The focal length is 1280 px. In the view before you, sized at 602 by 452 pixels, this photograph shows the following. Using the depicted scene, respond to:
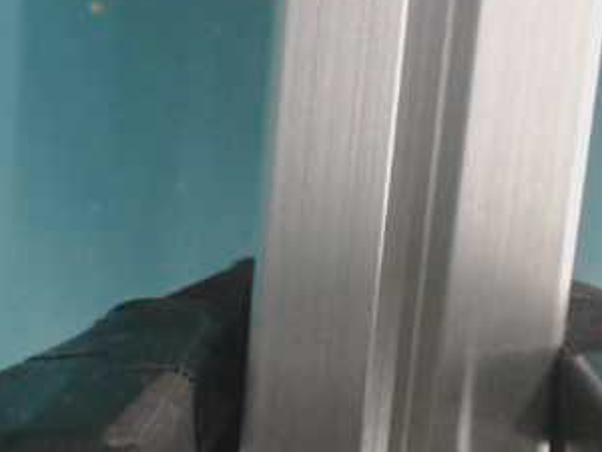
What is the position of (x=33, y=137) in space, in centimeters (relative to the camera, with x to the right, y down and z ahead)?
(-5.7, -1.9, 27.8)

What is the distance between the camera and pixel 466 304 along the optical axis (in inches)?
4.72

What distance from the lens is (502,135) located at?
11.8cm

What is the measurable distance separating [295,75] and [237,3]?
0.155 m

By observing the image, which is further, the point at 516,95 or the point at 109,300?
the point at 109,300

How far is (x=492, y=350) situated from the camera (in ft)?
0.396

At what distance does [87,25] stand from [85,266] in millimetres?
52

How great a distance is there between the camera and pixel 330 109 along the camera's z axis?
0.119 meters

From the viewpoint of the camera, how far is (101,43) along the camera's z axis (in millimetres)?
273

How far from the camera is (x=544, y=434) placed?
122 millimetres

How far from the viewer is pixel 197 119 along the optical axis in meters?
0.275

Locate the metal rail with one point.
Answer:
[422,252]

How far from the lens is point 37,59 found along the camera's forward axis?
0.902 feet

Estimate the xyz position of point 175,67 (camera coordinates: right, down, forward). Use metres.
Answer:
(-0.027, -0.034, 0.273)

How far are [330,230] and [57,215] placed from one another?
170 mm

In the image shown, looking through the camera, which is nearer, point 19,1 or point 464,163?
point 464,163

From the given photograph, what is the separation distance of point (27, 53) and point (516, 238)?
0.178 m
